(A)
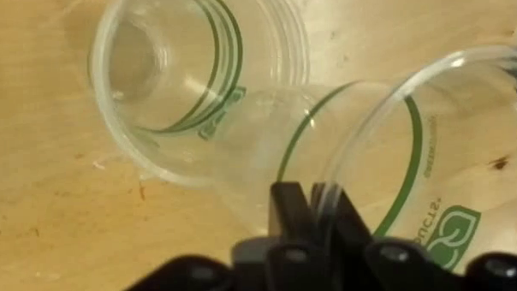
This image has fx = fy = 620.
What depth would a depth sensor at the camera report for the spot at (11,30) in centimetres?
Roughly 32.8 centimetres
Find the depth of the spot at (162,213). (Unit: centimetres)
Roughly 39.0 centimetres
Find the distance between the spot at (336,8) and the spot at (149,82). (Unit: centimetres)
Roughly 13.9 centimetres
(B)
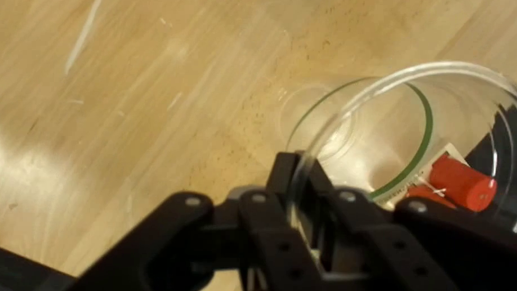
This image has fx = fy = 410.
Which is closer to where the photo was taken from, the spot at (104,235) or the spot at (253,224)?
The spot at (253,224)
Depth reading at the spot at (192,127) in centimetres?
Roughly 35.2 centimetres
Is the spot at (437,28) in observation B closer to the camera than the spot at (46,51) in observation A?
Nope
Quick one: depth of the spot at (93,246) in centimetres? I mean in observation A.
Roughly 37.1 centimetres
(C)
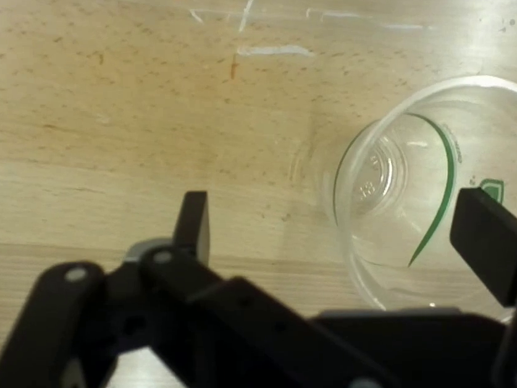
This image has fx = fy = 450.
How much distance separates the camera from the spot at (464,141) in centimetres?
Roughly 26.9 centimetres
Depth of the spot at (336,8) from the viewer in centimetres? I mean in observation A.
Roughly 42.5 centimetres
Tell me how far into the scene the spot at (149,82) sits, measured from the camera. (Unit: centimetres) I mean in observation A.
Roughly 36.9 centimetres
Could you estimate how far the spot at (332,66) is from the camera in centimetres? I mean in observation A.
Roughly 43.2 centimetres
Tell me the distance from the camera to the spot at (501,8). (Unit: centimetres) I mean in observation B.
Roughly 40.7 centimetres
